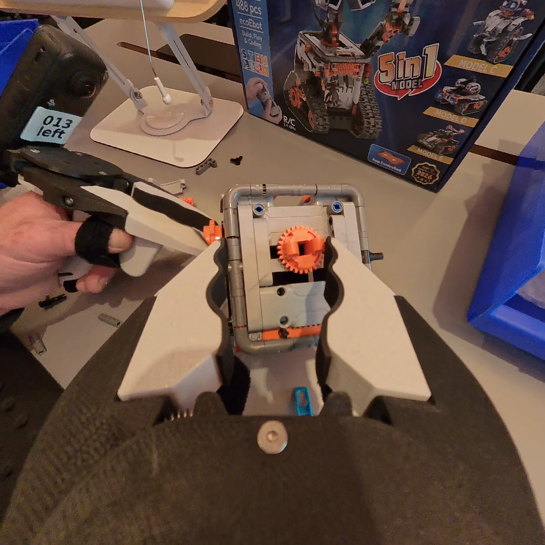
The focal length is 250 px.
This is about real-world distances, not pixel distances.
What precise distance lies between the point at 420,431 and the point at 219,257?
0.093 meters

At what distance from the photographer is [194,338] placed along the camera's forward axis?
0.248ft

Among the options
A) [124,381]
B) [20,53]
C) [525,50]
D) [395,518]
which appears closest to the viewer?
[395,518]

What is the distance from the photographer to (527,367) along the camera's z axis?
216mm

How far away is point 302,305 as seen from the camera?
145 mm

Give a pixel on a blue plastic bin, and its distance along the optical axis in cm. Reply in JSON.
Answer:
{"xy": [527, 255], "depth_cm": 16.9}

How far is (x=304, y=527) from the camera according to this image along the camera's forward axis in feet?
0.134

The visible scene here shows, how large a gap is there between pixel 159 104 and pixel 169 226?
1.223 ft

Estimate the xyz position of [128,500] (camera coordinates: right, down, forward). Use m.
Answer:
(-0.024, 0.037, 0.043)

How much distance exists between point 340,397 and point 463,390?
0.031 metres

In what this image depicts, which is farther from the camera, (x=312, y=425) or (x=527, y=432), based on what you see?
(x=527, y=432)

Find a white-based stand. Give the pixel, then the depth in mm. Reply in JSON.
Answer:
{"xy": [167, 126], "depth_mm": 396}

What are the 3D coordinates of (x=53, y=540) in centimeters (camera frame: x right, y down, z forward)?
(-3.3, 4.0, 4.0)

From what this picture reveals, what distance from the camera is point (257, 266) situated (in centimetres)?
13.9

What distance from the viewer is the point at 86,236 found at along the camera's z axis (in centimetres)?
18.2

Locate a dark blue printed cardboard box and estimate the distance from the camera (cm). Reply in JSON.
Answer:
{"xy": [397, 61], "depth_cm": 22.8}

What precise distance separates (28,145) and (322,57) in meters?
0.291

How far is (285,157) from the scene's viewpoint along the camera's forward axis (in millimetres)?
356

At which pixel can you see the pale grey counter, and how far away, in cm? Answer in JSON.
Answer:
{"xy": [414, 255], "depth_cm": 27.1}

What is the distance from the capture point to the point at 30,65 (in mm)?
161

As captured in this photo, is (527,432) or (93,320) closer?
(527,432)
